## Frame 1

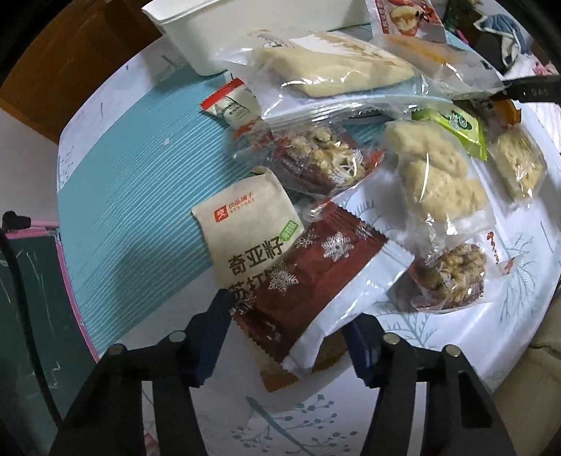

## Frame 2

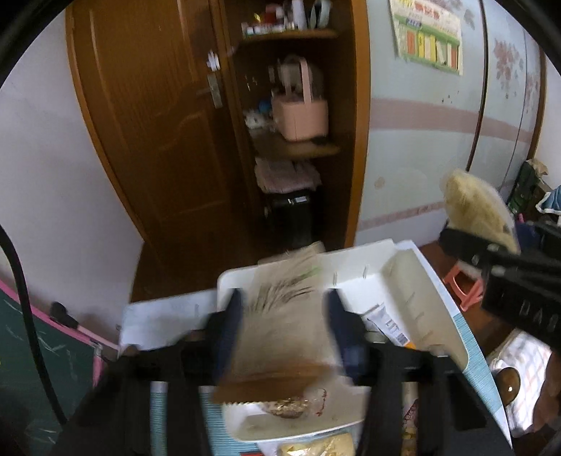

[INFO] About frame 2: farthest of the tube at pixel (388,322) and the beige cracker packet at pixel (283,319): the tube
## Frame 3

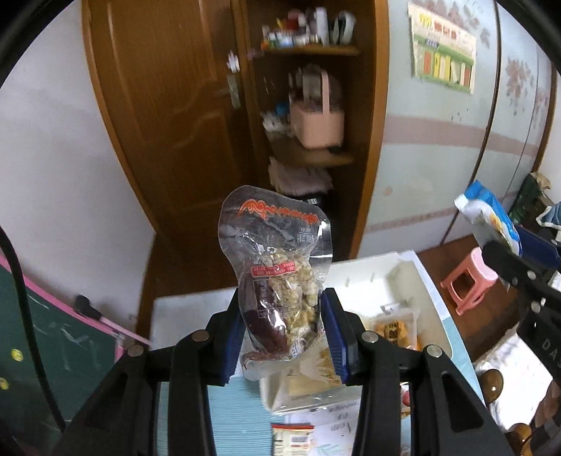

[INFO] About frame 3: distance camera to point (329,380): 255 mm
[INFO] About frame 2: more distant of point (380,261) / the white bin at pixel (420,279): point (380,261)
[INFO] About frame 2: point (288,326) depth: 108 mm
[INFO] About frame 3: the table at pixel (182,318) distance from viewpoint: 425 mm
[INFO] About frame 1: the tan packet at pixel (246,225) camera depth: 126 mm
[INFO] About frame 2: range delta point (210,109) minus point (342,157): 269 mm
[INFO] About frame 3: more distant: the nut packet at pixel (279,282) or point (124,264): point (124,264)
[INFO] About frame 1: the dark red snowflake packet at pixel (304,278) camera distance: 94 mm
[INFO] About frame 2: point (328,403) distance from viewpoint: 236 mm
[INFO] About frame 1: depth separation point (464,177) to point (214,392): 21 mm
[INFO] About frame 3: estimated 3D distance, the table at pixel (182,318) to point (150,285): 1027 mm
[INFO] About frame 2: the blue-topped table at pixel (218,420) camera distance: 227 mm
